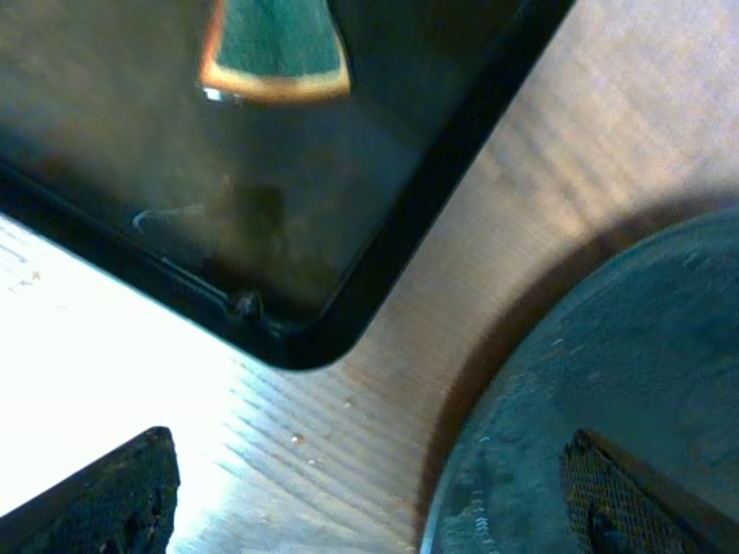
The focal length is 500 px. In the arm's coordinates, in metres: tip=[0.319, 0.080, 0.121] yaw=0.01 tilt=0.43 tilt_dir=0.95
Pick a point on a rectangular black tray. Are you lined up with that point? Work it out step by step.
Rectangular black tray: pixel (299, 345)
Spot straight below the gripper: (292, 324)
Offset right in the image ≈ 0.002 m
Offset up in the image ≈ -0.006 m
Image right, in the arm's axes = (cos(yaw), sin(yaw)) = (cos(0.01), sin(0.01)) = (1.000, 0.010)
Image up, in the arm's axes = (-sin(yaw), cos(yaw)) = (-0.010, 1.000)
Move = offset right × image right + offset up × image up = 0.002 × (1.000, 0.010) + (-0.006) × (-0.010, 1.000) = (0.002, -0.006) m
Goal = tip + move = (0.319, 0.080) + (0.002, -0.006) = (0.321, 0.074) m
Length of the move = √(0.002² + (-0.006)²) = 0.006 m
Lined up (within 0.02 m)? 0.006 < 0.02, so yes
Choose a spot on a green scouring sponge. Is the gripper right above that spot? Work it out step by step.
Green scouring sponge: pixel (271, 53)
Spot straight below the gripper: (292, 324)
Offset right in the image ≈ -0.009 m
Offset up in the image ≈ 0.102 m
Image right, in the arm's axes = (cos(yaw), sin(yaw)) = (cos(0.01), sin(0.01)) = (1.000, 0.010)
Image up, in the arm's axes = (-sin(yaw), cos(yaw)) = (-0.010, 1.000)
Move = offset right × image right + offset up × image up = -0.009 × (1.000, 0.010) + 0.102 × (-0.010, 1.000) = (-0.010, 0.102) m
Goal = tip + move = (0.319, 0.080) + (-0.010, 0.102) = (0.309, 0.182) m
Length of the move = √((-0.010)² + 0.102²) = 0.102 m
Lined up (within 0.02 m)? 0.102 ≥ 0.02, so no
